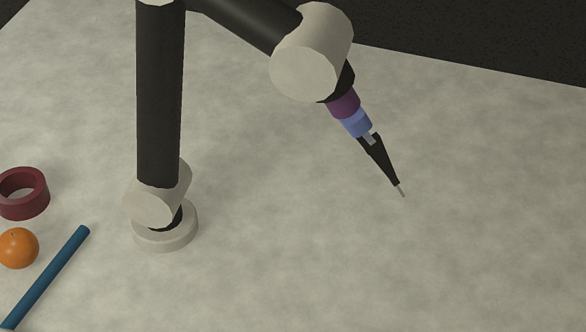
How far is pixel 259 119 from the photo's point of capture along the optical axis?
1957mm

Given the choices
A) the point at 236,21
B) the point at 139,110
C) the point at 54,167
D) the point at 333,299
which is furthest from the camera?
the point at 54,167

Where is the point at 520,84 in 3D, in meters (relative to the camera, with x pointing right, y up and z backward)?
(0.525, 0.189, -2.021)

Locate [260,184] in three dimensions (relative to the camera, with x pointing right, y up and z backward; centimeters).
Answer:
(-6.8, -3.8, -181.1)

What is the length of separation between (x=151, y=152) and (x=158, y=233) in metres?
0.215

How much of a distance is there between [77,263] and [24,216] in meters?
0.168

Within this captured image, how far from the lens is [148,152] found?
5.006 ft

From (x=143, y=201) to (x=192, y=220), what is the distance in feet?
0.433

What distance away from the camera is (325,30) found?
1.227 m

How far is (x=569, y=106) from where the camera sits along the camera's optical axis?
1.960m

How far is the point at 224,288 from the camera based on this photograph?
162.0 centimetres

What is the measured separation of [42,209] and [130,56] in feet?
1.714

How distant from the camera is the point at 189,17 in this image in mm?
2245

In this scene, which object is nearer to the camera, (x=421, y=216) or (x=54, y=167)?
(x=421, y=216)

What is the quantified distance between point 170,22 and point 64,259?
572 millimetres

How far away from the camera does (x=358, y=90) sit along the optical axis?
2020 millimetres

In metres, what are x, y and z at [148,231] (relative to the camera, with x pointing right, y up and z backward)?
(-0.278, -0.126, -1.680)

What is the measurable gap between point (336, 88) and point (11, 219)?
82.1 centimetres

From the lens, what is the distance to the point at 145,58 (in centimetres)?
137.6

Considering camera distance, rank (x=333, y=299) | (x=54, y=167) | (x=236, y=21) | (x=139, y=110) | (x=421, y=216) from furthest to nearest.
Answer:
1. (x=54, y=167)
2. (x=421, y=216)
3. (x=333, y=299)
4. (x=139, y=110)
5. (x=236, y=21)

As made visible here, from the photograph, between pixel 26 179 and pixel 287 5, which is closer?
pixel 287 5

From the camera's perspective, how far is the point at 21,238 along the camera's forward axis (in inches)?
64.04
